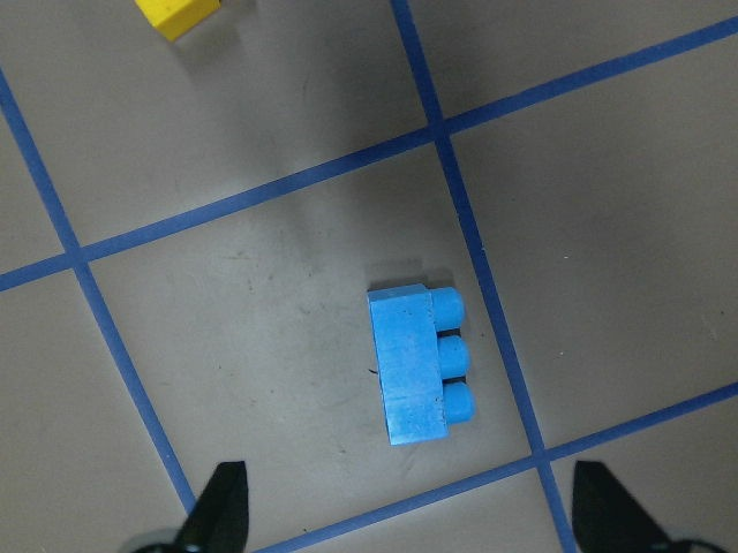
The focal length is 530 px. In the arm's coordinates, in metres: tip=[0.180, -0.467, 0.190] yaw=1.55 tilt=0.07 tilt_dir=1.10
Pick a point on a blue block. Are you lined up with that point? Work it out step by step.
Blue block: pixel (416, 360)
Where the gripper would land: (377, 337)
Error right in the image ≈ 0.023 m
Error up in the image ≈ -0.016 m
Image right, in the arm's axes = (cos(yaw), sin(yaw)) = (cos(1.55), sin(1.55)) = (0.021, 1.000)
Image up, in the arm's axes = (-sin(yaw), cos(yaw)) = (-1.000, 0.021)
Move = error right × image right + error up × image up = 0.023 × (0.021, 1.000) + (-0.016) × (-1.000, 0.021) = (0.016, 0.023) m
Goal = tip + move = (0.180, -0.467) + (0.016, 0.023) = (0.196, -0.444) m
Distance to move = √(0.016² + 0.023²) = 0.028 m
Lined up (within 0.02 m)? 0.028 ≥ 0.02, so no
